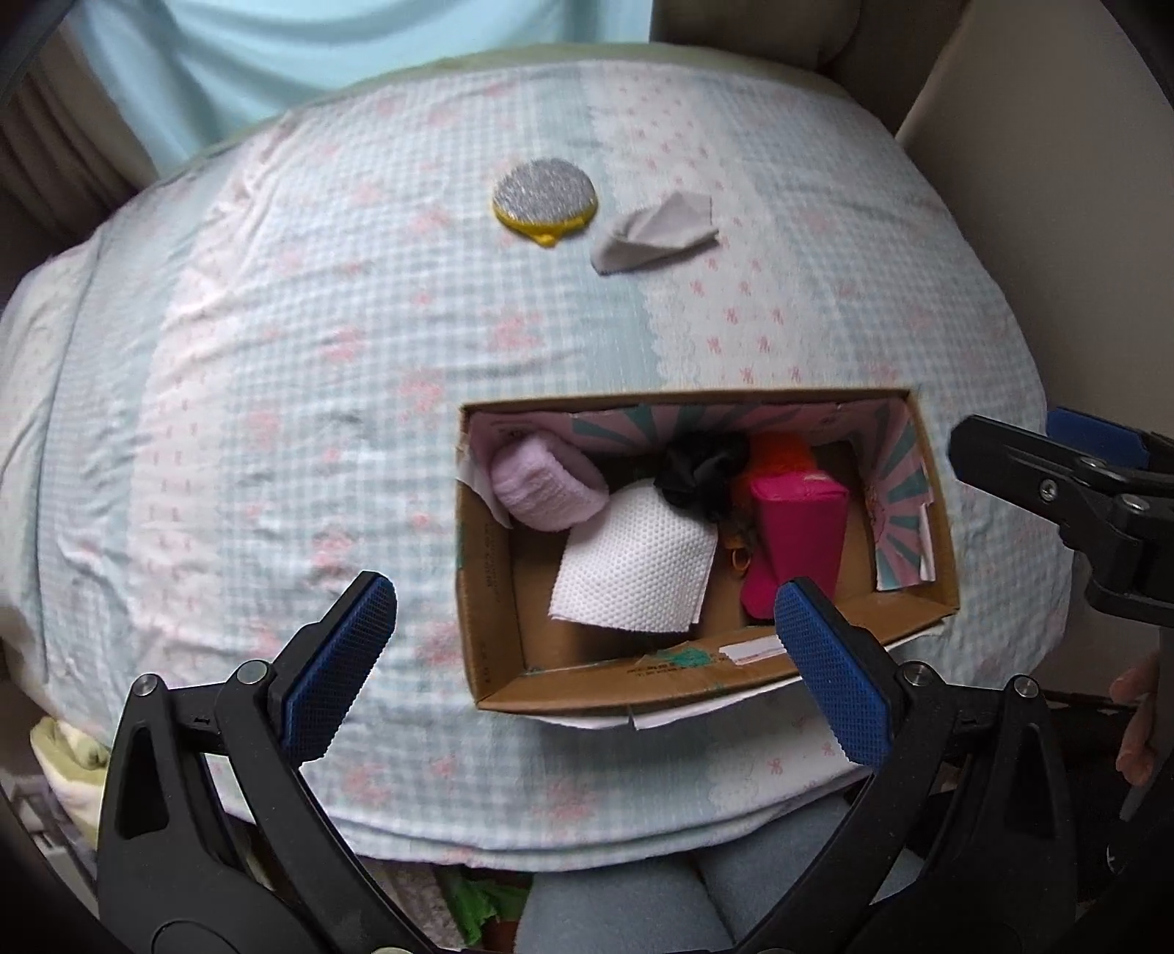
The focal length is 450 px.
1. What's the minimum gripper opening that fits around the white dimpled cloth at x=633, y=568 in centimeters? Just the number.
9.5
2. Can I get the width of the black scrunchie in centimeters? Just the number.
4.5
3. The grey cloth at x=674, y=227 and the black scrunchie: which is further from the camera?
grey cloth
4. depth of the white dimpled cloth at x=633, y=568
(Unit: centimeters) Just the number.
27.0
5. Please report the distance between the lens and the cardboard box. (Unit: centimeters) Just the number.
28.6
